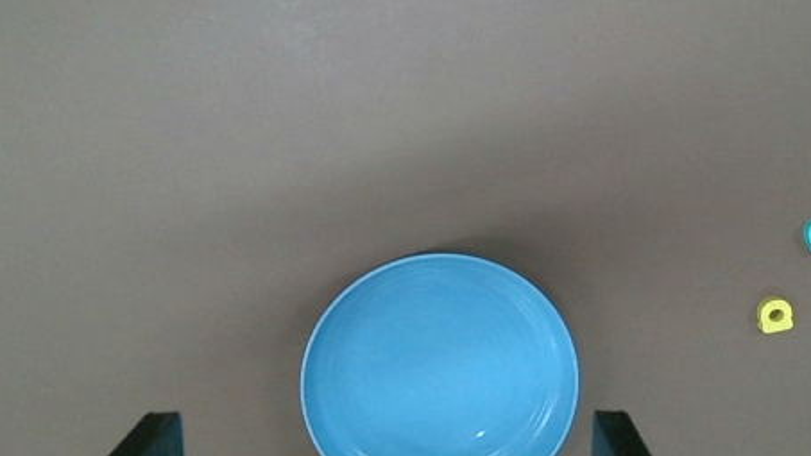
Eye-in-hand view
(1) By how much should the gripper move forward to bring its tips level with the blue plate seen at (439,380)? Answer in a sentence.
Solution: To be level with the blue plate seen at (439,380), the gripper must still advance 336 mm.
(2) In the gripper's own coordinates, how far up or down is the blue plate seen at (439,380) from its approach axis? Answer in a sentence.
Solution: The up/down move of the end effector in its own frame that lines it up with the blue plate seen at (439,380) is 126 mm down.
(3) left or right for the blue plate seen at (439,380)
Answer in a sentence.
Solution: In this image, the blue plate seen at (439,380) sits on the gripper's right.
